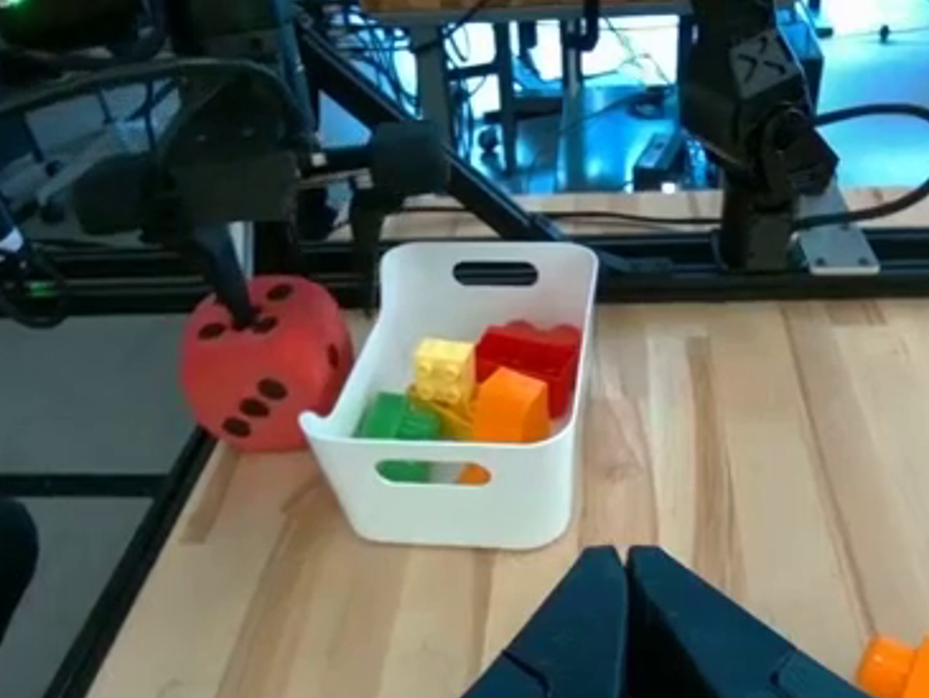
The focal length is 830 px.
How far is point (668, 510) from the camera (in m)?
0.46
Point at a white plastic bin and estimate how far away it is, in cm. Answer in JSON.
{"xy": [515, 510], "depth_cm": 41.8}
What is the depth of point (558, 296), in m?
0.55
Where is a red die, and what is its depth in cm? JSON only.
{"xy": [265, 370], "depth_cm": 47.5}
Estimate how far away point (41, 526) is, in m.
1.67
